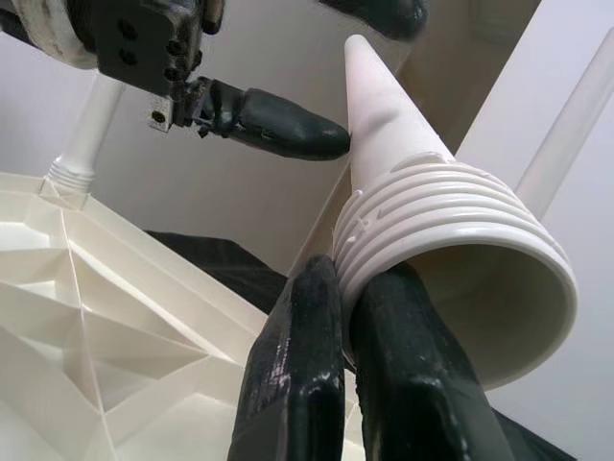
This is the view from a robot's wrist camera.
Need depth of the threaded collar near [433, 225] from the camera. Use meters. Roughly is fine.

0.07 m

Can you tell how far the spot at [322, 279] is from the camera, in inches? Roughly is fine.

3 in

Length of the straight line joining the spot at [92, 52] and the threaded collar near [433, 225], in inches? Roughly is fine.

5 in

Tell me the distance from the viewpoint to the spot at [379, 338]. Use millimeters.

62 mm

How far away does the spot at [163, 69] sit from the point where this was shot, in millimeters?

128 mm

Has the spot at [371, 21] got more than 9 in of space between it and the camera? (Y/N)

N

